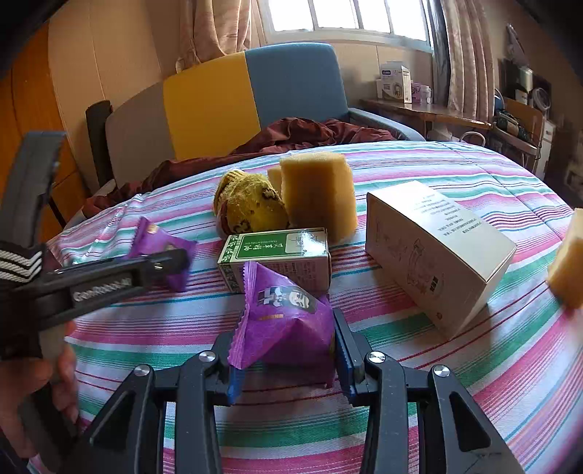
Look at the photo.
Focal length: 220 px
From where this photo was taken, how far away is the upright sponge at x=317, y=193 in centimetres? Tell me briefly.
Depth: 15.9 centimetres.
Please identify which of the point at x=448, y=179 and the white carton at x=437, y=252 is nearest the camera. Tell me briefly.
The white carton at x=437, y=252 is in front.
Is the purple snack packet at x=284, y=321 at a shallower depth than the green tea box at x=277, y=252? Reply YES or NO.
YES
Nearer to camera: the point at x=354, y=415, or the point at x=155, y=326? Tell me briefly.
The point at x=354, y=415 is the nearer one.
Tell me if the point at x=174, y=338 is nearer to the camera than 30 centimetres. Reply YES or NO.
YES
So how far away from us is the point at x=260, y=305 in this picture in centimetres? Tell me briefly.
The depth is 9.4 centimetres.
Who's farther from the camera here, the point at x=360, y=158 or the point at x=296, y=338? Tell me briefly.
I think the point at x=360, y=158.
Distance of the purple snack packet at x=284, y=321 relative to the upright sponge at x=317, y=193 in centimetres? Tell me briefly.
About 10.3 centimetres.
